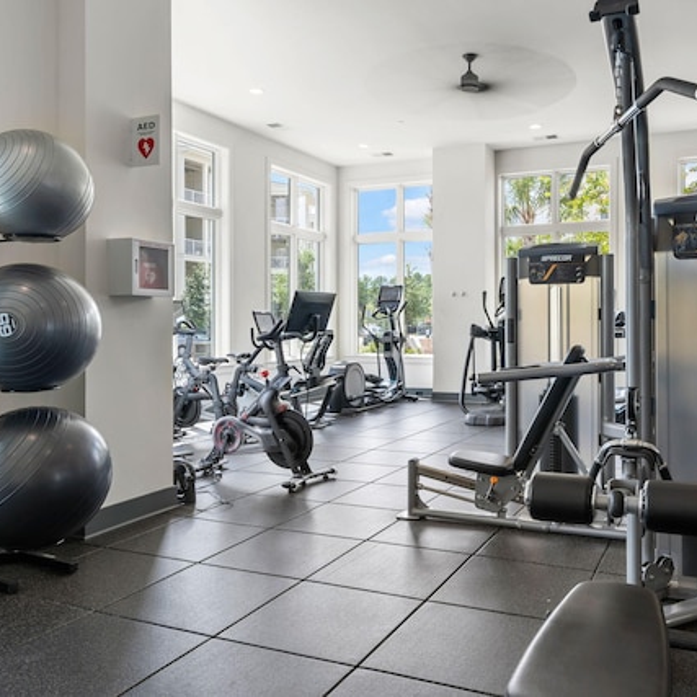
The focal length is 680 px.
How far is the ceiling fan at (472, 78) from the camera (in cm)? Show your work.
Endpoints: (474, 52), (474, 93)
Real size ≈ 36.7 cm
Size in the image = 93 - 52 = 41 px
Distance = focal length × real size / size in the image = 680 × 36.7 / 41 = 608.7 cm
